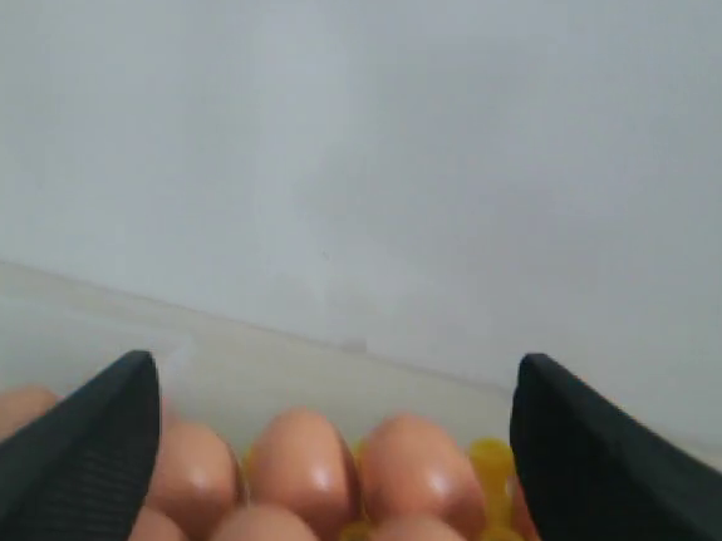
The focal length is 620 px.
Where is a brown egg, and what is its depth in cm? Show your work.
Location: (417, 471)
Edges: (361, 461), (480, 485)
Span in pixels = sqrt((480 - 361)^2 + (485 - 461)^2) = 121 px
Real span: about 4.3 cm
Distance = focal length * real span / span in pixels = 620 * 4.3 / 121 = 22.0 cm
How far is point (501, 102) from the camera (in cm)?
30.0
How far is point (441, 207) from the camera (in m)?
0.341
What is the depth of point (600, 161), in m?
0.285
